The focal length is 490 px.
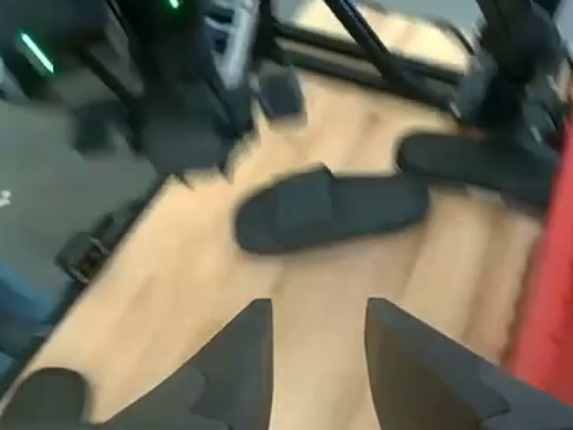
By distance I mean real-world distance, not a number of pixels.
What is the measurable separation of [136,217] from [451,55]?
1.806 ft

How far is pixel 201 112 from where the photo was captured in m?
0.341

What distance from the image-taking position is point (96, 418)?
19.58 inches

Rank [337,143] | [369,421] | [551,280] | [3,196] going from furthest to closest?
[3,196] → [337,143] → [369,421] → [551,280]

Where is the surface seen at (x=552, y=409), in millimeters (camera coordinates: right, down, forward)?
(33, 24, 60)

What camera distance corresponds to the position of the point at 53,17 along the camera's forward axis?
27.7cm

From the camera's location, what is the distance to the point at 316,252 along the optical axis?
23.63 inches

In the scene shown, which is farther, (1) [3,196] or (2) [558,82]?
(1) [3,196]

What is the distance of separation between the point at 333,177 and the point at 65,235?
134.7 cm

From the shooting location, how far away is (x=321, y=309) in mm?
556

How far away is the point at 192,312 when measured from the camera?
560 millimetres

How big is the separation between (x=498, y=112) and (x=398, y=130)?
0.134 meters

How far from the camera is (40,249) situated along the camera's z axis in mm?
1647

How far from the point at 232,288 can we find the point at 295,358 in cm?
11.3

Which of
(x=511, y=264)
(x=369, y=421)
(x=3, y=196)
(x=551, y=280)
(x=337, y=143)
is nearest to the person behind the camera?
(x=551, y=280)

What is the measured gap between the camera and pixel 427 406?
0.072m

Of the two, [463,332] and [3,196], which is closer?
[463,332]

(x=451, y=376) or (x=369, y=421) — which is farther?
(x=369, y=421)

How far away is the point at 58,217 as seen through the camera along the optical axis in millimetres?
1723

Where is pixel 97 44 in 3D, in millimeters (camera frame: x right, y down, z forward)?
(-115, -103, 297)

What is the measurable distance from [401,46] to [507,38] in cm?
27.2

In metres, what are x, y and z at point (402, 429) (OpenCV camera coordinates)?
(0.020, 0.036, 0.082)

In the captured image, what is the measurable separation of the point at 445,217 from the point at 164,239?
0.356 m
